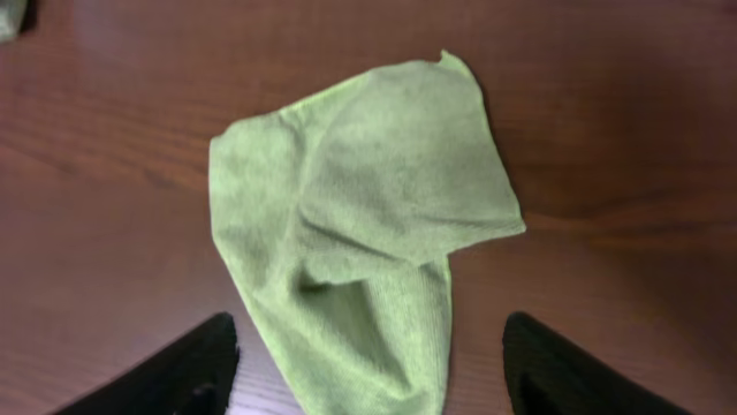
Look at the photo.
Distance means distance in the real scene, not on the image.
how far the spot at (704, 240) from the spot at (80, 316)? 0.459 m
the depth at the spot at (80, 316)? 0.289 m
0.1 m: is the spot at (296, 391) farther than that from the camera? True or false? True
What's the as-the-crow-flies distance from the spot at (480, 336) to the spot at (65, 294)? 0.321 m
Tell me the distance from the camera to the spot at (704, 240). 0.251 m
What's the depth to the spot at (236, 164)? 0.291 m
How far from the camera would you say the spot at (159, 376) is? 0.067 m
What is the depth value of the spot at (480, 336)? 0.255 m
